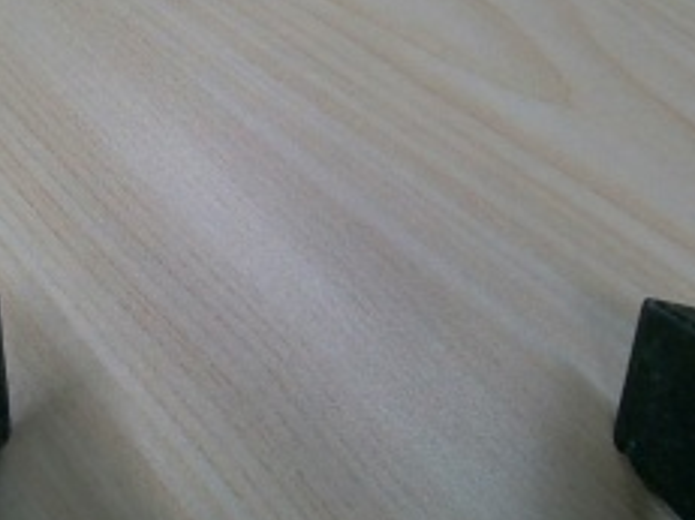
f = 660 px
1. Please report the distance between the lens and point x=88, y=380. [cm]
9.7
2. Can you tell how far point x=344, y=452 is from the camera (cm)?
9.8
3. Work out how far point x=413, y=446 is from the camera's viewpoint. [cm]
10.0
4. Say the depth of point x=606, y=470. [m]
0.103
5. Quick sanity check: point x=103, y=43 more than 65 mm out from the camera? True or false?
true
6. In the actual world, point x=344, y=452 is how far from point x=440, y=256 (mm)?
38
